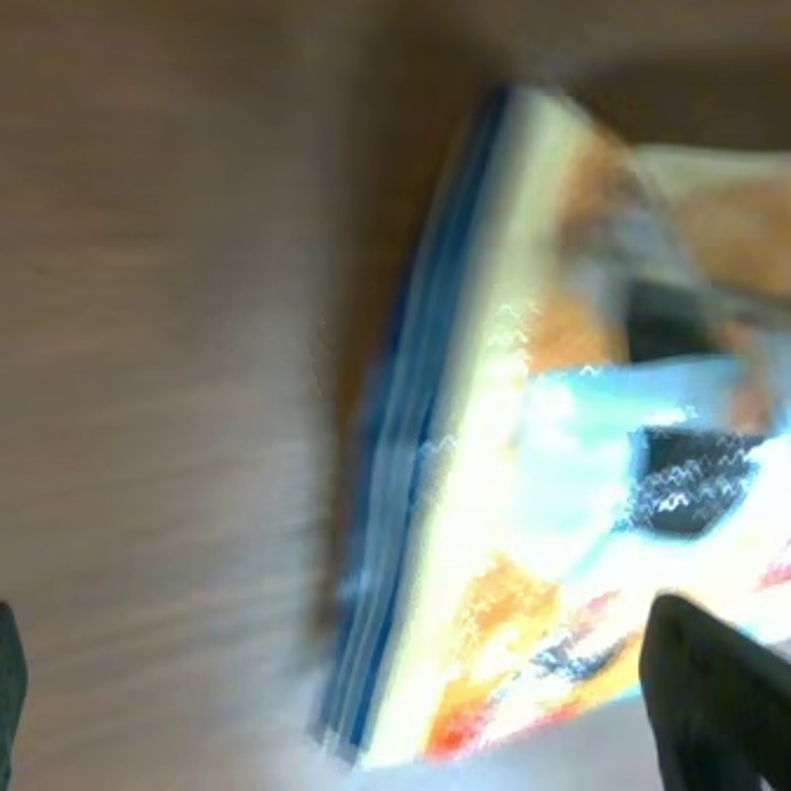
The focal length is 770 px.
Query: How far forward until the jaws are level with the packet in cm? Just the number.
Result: 3.2
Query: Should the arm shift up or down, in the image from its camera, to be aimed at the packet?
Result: up
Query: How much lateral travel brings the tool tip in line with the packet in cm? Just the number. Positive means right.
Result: +6.0
